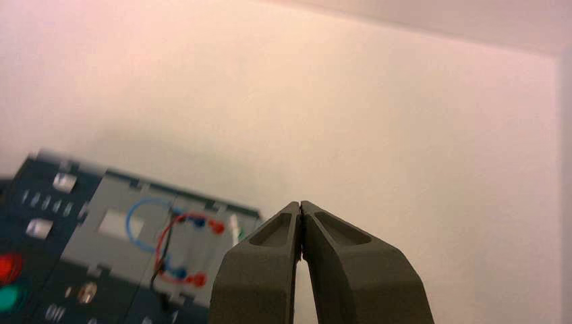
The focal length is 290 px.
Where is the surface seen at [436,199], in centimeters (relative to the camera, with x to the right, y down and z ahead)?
(21.8, 5.7, 41.2)

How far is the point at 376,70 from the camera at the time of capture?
50.6 centimetres

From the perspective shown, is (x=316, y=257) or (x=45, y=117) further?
(x=45, y=117)

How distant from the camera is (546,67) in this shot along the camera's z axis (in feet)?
1.62

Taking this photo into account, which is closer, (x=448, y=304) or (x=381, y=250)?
(x=381, y=250)

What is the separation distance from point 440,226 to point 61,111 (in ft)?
2.10

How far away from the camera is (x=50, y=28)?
0.57m

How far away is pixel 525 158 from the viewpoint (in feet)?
1.42

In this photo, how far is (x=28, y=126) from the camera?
48.5 cm

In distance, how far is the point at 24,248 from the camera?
1.050 feet

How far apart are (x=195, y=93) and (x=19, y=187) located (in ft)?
0.89

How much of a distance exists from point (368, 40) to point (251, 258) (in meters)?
0.54

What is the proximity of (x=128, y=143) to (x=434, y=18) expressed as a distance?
573 millimetres

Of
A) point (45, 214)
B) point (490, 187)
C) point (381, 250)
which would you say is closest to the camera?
point (381, 250)

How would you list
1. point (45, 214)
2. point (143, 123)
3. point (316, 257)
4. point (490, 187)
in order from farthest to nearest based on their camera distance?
point (143, 123)
point (490, 187)
point (45, 214)
point (316, 257)

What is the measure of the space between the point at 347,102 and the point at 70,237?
425 millimetres

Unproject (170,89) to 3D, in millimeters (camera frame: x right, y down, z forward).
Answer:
(-202, -125, 505)

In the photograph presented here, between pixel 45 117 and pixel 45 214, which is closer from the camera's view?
pixel 45 214

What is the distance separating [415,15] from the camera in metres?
0.52

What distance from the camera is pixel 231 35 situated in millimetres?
550

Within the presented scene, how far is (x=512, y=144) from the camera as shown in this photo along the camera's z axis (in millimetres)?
441

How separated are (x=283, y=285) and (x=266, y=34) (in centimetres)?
55.1

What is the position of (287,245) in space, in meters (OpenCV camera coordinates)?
(0.001, 0.027, 0.090)
